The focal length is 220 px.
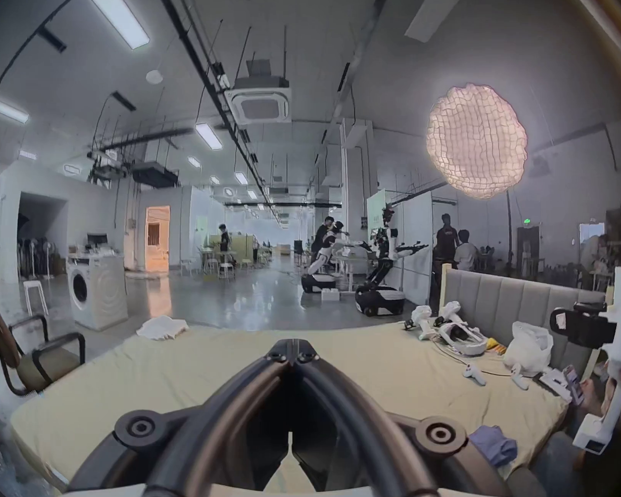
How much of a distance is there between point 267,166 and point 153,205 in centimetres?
476.1

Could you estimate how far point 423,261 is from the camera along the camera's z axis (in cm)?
305.7

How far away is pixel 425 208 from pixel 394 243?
787 mm

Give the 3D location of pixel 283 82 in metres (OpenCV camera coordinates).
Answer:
(-0.380, -2.596, 2.743)

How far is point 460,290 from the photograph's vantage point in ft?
3.884

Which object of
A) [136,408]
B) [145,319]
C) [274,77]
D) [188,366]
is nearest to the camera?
[136,408]

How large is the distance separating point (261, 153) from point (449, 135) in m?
8.205

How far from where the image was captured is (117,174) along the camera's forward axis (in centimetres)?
497.9

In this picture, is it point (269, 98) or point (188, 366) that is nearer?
point (188, 366)

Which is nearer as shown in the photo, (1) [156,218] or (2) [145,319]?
(2) [145,319]

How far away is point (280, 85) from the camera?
8.783ft

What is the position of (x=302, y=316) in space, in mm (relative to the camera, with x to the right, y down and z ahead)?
(-106, 955, 2960)

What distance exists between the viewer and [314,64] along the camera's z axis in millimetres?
3911

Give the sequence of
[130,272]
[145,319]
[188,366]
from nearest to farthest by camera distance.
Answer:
[188,366] → [145,319] → [130,272]

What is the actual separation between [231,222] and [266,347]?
7278mm

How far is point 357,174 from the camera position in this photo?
6.540m

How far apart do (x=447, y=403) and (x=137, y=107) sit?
8.163 metres

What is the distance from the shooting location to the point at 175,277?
5.350 meters

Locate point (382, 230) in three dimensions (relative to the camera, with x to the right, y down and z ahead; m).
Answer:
(1.040, -0.258, 3.008)

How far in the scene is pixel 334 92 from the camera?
16.258 feet

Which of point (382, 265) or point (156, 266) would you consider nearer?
point (382, 265)

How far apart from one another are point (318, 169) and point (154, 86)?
21.112 ft

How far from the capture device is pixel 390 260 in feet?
9.816
